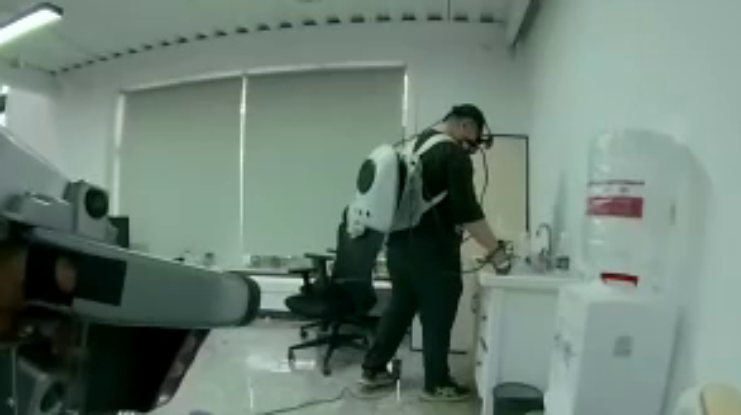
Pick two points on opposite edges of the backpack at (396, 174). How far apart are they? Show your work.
Real size ≈ 41.4 cm
Opposite edges: (393, 145), (404, 228)
Size in the image = √((404 − 393)² + (228 − 145)²) = 84 px
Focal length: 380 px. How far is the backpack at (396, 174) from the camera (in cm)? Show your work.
Distance from the camera = focal length × real size ÷ size in the image = 380 × 41.4 ÷ 84 = 187.3 cm
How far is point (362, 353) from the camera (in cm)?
270.0
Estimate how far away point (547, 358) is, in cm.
162.4
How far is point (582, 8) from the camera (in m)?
1.657
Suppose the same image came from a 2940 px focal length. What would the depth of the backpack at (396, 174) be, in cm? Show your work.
Distance from the camera = focal length × real size ÷ size in the image = 2940 × 41.4 ÷ 84 = 1449.0 cm
